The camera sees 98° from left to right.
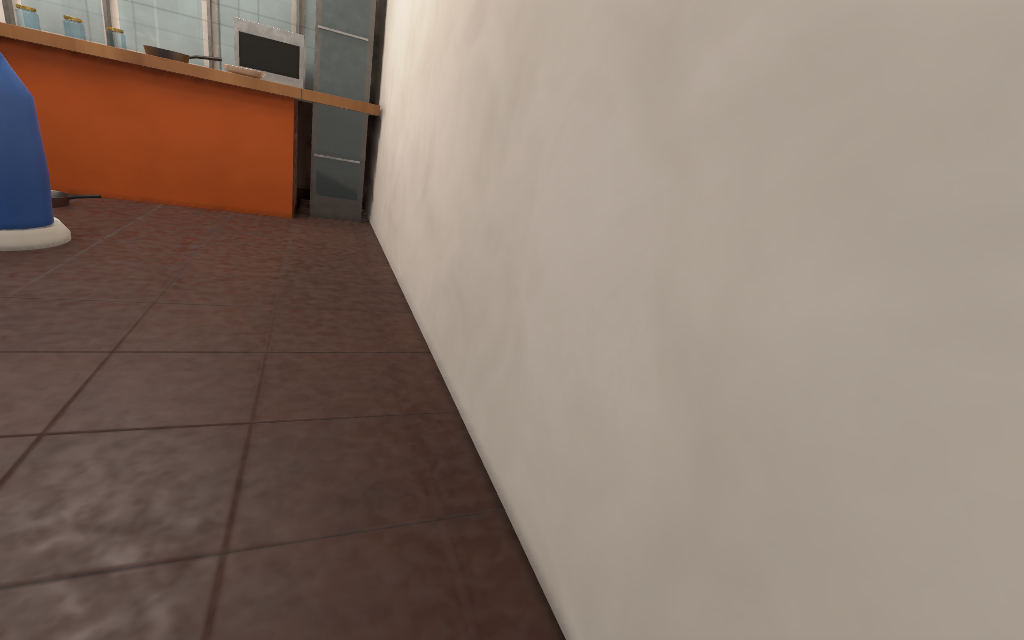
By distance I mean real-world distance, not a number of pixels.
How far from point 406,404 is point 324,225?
2.539 meters

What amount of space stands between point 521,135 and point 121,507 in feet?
3.800

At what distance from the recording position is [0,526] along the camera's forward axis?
81.6 cm

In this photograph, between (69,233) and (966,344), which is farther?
(69,233)

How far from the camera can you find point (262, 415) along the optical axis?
1241 mm

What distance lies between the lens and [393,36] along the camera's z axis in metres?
2.979

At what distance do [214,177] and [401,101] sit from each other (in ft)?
5.282

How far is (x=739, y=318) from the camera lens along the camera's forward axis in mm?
508

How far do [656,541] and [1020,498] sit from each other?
391 millimetres

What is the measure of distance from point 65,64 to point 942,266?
412.0 centimetres

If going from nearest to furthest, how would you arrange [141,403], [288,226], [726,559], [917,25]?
[917,25] < [726,559] < [141,403] < [288,226]

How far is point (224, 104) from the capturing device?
305.4 centimetres

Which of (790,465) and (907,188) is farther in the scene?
(790,465)

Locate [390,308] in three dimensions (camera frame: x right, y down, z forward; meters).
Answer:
(-0.583, -0.055, 2.147)

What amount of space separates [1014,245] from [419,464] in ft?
3.726

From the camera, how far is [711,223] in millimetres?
548

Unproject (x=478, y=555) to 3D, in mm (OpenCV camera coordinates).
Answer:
(-71, 501, 952)

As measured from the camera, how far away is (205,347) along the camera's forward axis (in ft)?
4.959

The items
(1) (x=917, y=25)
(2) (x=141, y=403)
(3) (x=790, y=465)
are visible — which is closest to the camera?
(1) (x=917, y=25)

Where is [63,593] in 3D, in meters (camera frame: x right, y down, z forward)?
(-0.735, 0.448, 0.733)

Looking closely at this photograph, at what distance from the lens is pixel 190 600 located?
2.494 ft

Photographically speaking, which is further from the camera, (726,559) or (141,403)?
(141,403)

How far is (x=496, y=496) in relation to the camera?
1.123m
